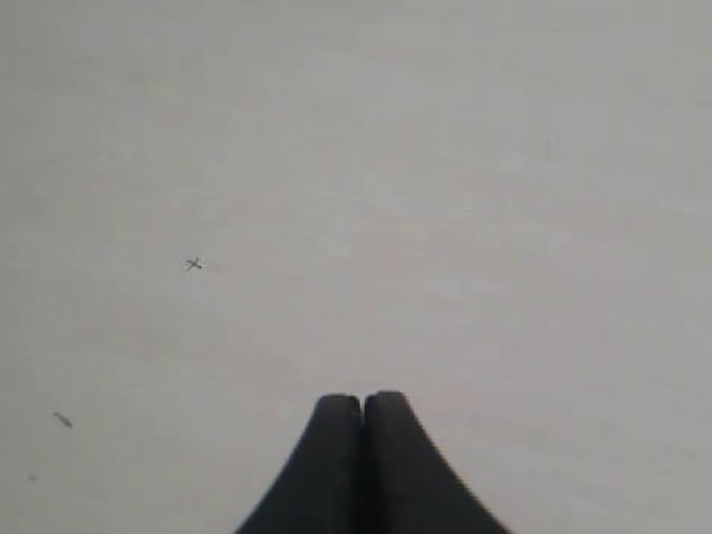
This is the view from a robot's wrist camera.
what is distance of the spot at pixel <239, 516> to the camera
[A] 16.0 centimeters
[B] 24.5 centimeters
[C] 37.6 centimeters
[C]
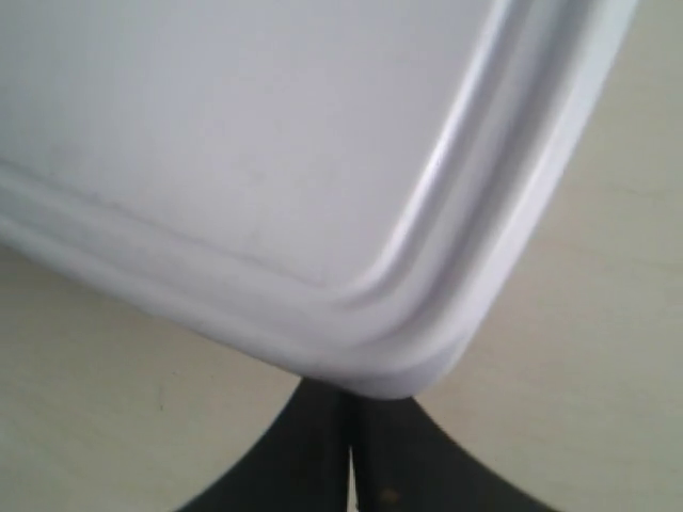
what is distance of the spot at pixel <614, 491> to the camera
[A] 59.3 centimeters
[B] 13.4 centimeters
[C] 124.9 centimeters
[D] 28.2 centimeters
[B]
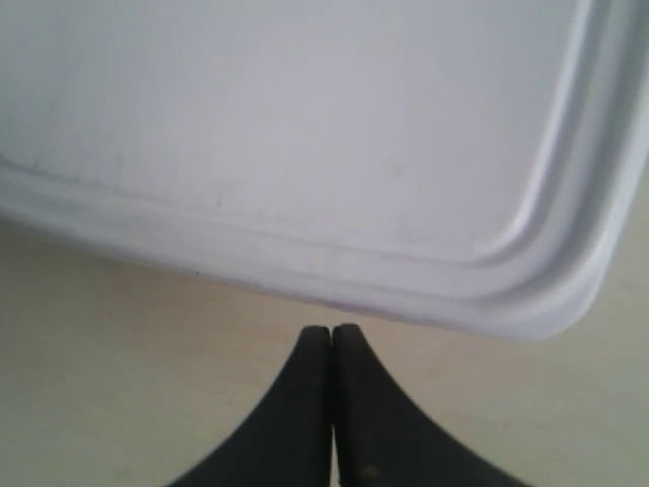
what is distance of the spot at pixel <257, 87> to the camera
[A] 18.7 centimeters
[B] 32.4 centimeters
[A]
